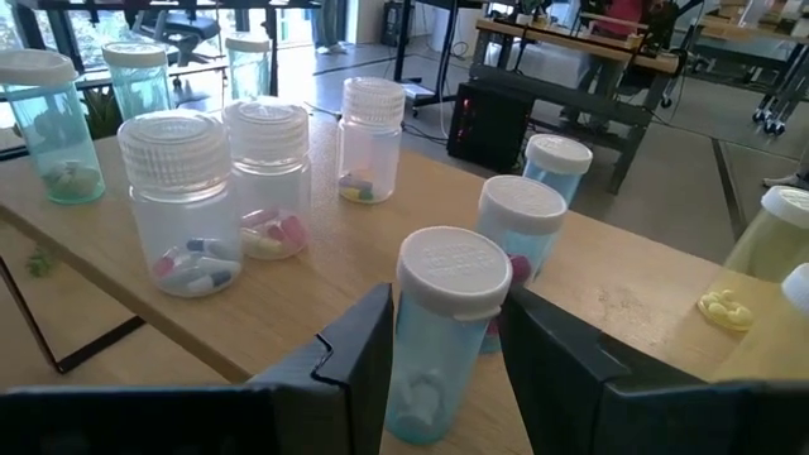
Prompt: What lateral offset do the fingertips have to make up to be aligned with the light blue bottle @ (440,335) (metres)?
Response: 0.004 left

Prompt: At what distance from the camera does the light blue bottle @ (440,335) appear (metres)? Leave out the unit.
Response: 0.094

